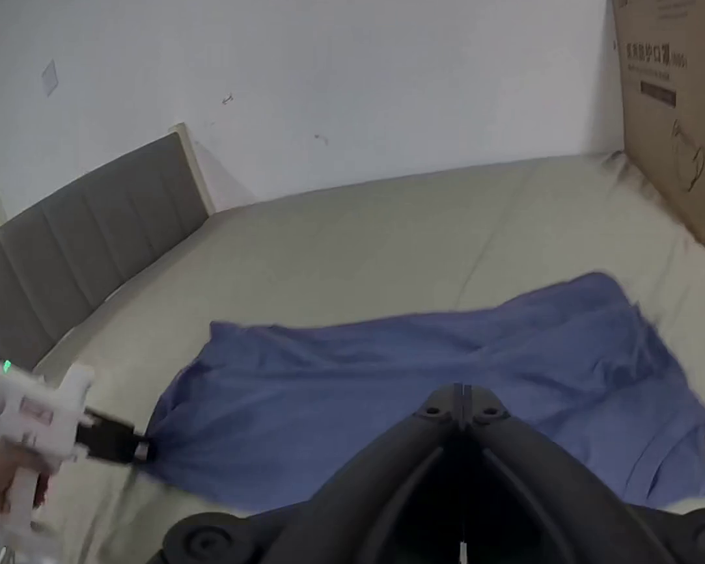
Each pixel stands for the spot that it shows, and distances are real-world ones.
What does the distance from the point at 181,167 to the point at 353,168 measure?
0.699 meters

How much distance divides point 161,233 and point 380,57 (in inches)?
37.09

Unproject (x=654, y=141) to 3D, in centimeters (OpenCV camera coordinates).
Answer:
(62.3, -29.1, 55.3)

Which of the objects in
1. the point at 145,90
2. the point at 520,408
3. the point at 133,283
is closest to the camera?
the point at 520,408

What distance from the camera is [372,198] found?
0.994 m

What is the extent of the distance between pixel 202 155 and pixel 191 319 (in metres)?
0.905

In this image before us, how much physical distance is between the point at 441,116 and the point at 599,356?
2.826ft

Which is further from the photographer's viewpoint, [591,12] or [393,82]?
[393,82]

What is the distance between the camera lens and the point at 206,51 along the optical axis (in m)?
1.124

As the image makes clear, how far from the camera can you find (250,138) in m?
1.253

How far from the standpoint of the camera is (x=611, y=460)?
0.239 metres

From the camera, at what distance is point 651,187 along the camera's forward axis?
1.927ft

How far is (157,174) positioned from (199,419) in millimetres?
1069

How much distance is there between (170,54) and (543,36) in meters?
1.326

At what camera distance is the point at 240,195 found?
1414 millimetres

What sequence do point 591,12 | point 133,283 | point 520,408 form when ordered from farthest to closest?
point 133,283
point 591,12
point 520,408

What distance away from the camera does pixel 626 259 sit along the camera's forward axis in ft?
1.437

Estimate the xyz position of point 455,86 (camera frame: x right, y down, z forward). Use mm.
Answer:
(265, -547, 905)

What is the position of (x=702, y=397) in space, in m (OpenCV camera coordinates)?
(0.322, 0.130, 0.236)

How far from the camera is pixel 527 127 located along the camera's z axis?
0.890m

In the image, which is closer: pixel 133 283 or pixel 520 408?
pixel 520 408

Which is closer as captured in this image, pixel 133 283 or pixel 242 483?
pixel 242 483

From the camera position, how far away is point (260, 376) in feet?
1.630
